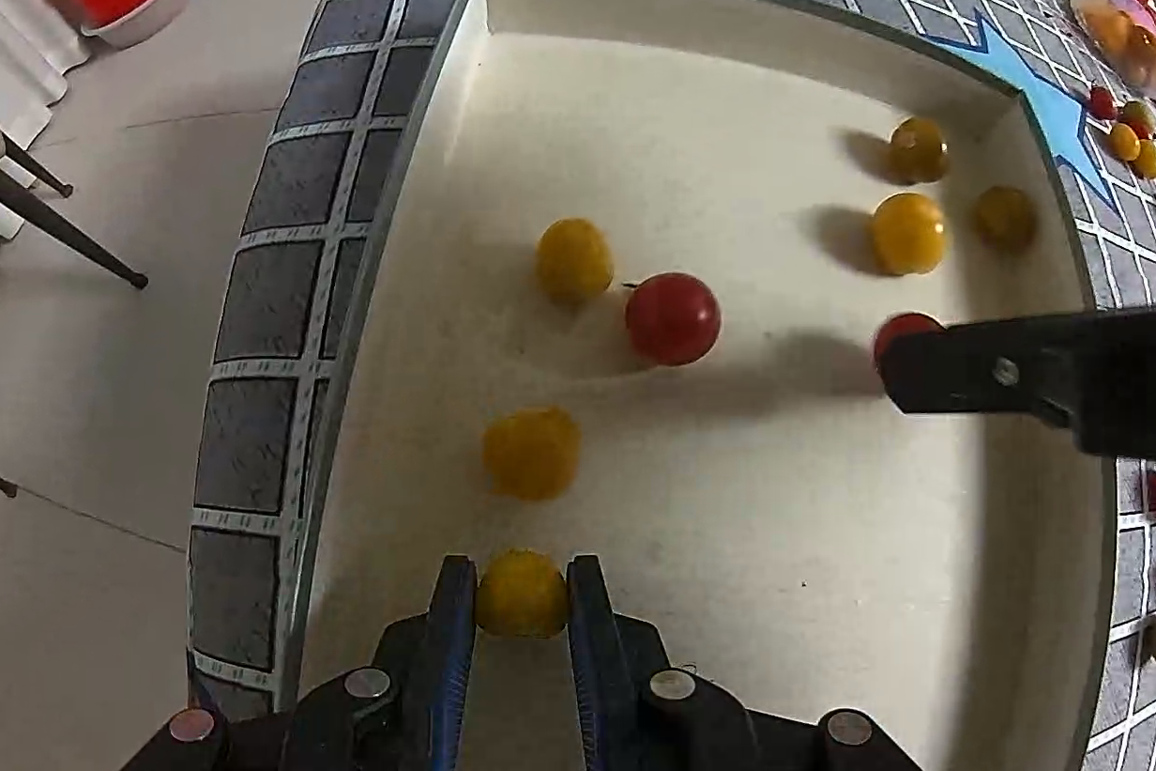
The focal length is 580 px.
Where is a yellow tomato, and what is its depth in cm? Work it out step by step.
Location: (523, 604)
Opposite edges: (519, 637), (524, 547)
Size in pixels = sqrt((524 - 519)**2 + (637 - 547)**2) = 90 px
Physical size ~ 1.9 cm
Distance from the camera = focal length * physical size / size in pixels = 580 * 1.9 / 90 = 12.2 cm
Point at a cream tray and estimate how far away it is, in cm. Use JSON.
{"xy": [703, 0], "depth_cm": 14.8}
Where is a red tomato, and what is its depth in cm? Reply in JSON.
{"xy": [900, 329], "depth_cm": 11.8}
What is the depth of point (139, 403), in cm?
74.7
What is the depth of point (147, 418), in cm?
74.2
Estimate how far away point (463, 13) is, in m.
0.14
